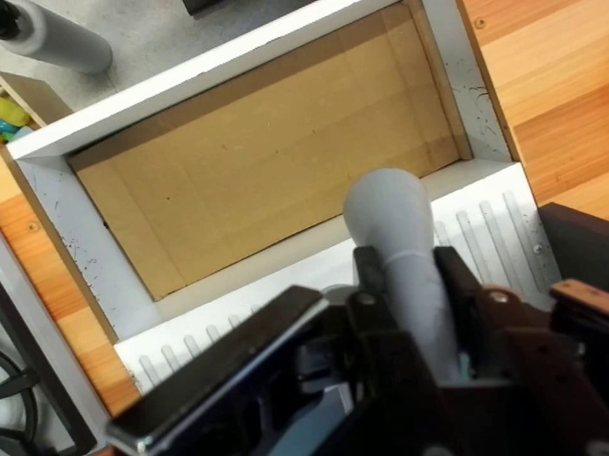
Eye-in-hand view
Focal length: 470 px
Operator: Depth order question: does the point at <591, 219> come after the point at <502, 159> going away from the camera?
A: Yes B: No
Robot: B
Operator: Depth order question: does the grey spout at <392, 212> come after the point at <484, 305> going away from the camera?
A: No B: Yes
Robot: B
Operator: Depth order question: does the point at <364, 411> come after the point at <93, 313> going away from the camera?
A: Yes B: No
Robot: B
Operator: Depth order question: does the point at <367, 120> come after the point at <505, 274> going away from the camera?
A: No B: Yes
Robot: B
